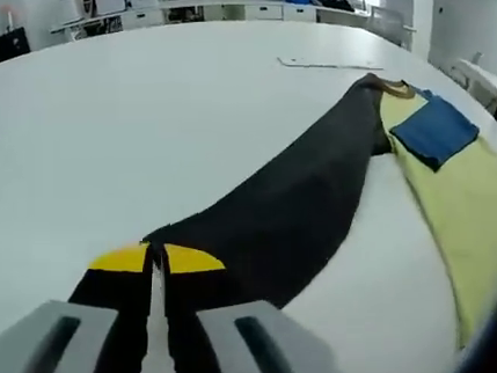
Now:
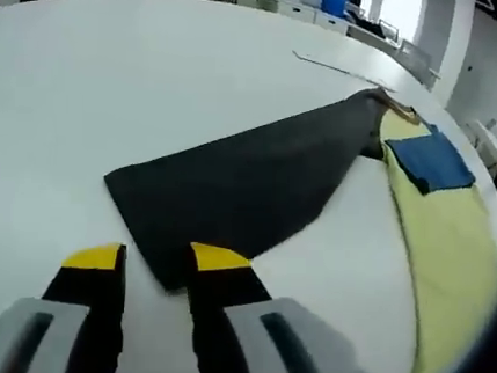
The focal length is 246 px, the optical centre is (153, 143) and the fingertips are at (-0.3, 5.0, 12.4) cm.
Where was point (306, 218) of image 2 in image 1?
[338, 239]
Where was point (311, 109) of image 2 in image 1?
[314, 122]
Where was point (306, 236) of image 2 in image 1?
[342, 256]
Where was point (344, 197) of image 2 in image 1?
[368, 205]
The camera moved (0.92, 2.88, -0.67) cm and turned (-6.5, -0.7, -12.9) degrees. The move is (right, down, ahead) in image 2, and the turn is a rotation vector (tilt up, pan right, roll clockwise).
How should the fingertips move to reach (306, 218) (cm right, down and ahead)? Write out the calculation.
Match in image 1: (338, 239)
Lens distortion: too large to triangulate
Estimated depth ≈ 14.3 cm
Right of the camera ≈ 10.7 cm
Down from the camera ≈ 5.3 cm
From the fingertips = (right, down, depth) - fingertips = (10.7, 5.3, 14.3) - (-0.3, 5.0, 12.4) = (11.0, 0.3, 1.9) cm
Is that point where the fingertips would close? no
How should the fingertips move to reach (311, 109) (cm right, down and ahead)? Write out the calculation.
Match in image 1: (314, 122)
Lens distortion: too large to triangulate
Estimated depth ≈ 25.6 cm
Right of the camera ≈ 19.4 cm
Down from the camera ≈ -4.2 cm
From the fingertips = (right, down, depth) - fingertips = (19.4, -4.2, 25.6) - (-0.3, 5.0, 12.4) = (19.7, -9.2, 13.2) cm
Is that point where the fingertips would close? no
